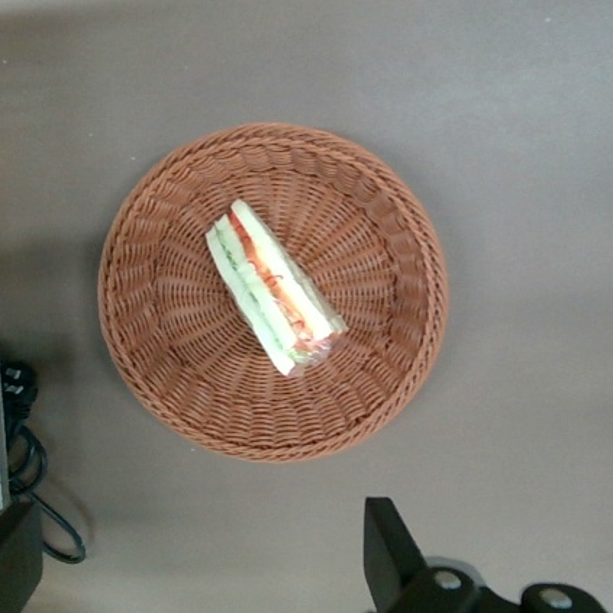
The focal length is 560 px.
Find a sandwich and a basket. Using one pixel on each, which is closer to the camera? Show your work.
Sandwich: pixel (274, 287), depth ≈ 42.4 cm
Basket: pixel (141, 349), depth ≈ 50.2 cm
Comparison: 42.4 < 50.2
Closer: sandwich
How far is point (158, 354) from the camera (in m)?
0.52
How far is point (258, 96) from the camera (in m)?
0.48
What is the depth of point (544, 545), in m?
0.57
